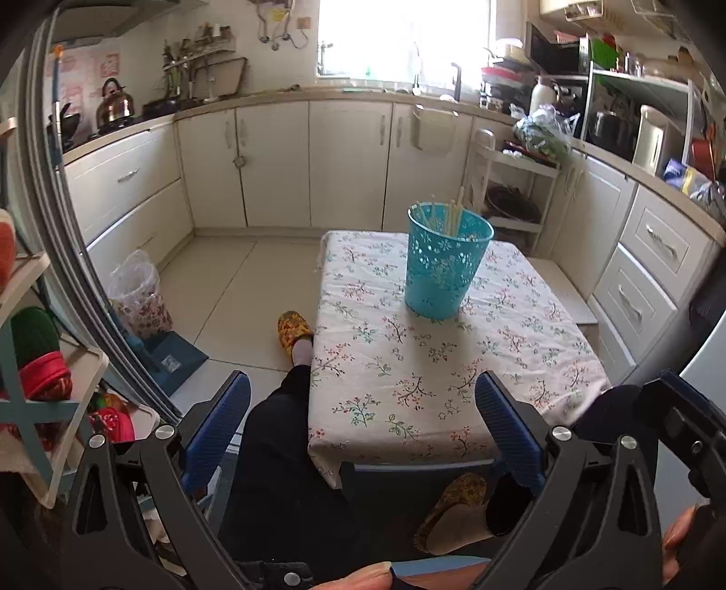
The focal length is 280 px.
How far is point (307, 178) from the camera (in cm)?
125.3
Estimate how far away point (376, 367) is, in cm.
37.2
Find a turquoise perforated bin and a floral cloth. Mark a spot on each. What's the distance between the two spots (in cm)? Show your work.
Turquoise perforated bin: at (445, 263), depth: about 37.9 cm
Floral cloth: at (454, 377), depth: about 36.3 cm
Difference in the image plane: about 15.9 cm
Depth difference = 37.9 - 36.3 = 1.6 cm
Total distance = sqrt(difference in the image plane^2 + depth difference^2) = sqrt(15.9^2 + 1.6^2) = 16.0 cm
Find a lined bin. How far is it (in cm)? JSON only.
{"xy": [139, 295], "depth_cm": 73.0}
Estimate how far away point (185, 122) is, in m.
1.02
